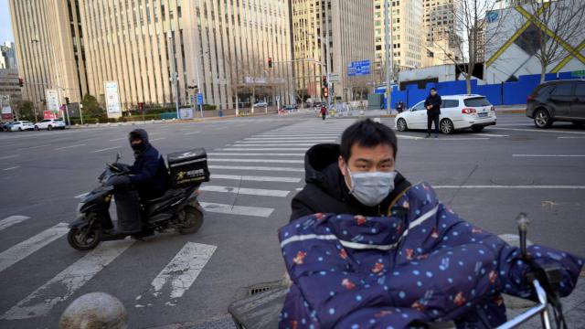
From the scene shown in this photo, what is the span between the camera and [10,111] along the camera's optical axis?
62.4 meters

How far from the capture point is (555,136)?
43.6ft

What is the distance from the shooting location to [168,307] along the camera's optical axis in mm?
3816

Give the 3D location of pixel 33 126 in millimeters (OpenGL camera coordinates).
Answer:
(-34248, 5013, -52969)

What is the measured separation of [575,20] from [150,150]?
117 ft

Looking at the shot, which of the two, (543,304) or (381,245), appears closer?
(543,304)

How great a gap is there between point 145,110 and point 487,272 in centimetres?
7311

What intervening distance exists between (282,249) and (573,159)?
9.88 m

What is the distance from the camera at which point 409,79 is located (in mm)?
45438

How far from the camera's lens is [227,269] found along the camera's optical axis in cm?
463

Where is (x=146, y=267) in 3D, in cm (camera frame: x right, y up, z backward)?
(-176, -124, -483)

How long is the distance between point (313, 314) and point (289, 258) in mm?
308

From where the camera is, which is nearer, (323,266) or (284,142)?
(323,266)

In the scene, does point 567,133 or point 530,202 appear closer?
point 530,202

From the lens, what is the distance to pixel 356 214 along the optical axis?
2.22m

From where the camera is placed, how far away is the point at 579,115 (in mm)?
14164

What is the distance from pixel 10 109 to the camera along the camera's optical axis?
205ft

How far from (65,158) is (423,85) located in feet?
120

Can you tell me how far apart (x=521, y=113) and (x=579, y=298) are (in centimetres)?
2652

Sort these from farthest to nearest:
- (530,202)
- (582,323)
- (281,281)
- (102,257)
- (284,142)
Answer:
(284,142) → (530,202) → (102,257) → (281,281) → (582,323)

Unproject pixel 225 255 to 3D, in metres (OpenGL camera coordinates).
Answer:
(-0.85, -1.15, -5.05)

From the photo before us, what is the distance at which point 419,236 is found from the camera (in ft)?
6.63

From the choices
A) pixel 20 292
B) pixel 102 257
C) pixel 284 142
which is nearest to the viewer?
pixel 20 292
